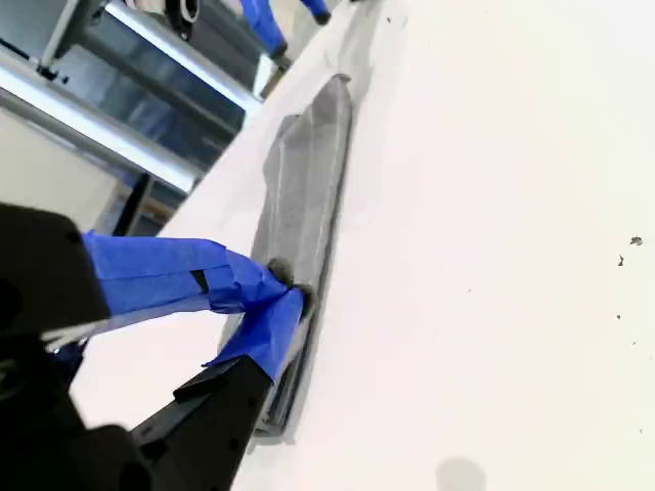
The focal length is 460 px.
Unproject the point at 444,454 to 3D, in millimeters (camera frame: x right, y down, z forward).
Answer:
(44, 82, 182)

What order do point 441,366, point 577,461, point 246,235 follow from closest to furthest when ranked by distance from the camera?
point 577,461 → point 441,366 → point 246,235

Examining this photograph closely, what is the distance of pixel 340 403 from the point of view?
0.786ft

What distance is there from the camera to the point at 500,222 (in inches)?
8.84

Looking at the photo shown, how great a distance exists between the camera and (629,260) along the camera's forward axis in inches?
6.66

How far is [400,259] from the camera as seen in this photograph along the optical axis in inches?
10.48

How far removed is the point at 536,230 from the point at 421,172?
0.10m

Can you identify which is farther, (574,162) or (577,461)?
(574,162)

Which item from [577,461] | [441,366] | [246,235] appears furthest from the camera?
[246,235]

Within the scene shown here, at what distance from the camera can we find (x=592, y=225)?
188 mm

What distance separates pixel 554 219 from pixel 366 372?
115 millimetres

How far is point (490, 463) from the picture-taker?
168 millimetres

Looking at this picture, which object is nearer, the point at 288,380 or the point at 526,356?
the point at 526,356

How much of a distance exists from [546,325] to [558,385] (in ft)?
0.08

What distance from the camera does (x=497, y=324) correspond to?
0.20 m

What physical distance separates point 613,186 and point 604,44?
3.58 inches

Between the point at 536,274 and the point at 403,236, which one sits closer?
the point at 536,274

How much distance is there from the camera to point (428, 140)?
0.31m

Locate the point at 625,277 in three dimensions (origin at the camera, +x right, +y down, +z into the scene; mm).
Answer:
(106, 12, 167)

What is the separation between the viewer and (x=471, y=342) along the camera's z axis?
0.20 meters

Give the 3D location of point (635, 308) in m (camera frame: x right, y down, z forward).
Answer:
(0.104, 0.022, 0.160)

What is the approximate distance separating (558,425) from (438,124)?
8.28 inches

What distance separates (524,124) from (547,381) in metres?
0.14
